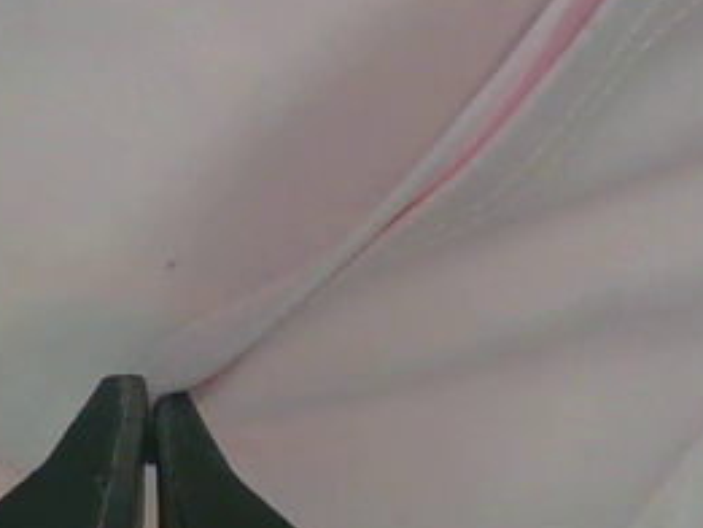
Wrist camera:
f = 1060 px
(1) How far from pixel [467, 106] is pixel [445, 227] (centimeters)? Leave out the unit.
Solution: 2.6
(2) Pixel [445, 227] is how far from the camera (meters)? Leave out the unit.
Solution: 0.217
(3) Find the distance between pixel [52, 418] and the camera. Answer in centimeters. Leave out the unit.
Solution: 22.4
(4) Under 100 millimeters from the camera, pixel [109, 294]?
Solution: No.
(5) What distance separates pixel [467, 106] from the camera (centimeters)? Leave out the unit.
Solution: 22.2
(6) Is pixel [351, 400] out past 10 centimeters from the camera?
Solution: Yes.
